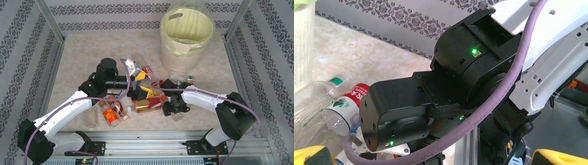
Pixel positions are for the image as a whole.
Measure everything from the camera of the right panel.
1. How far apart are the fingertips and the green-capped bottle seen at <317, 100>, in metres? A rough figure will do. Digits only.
0.36
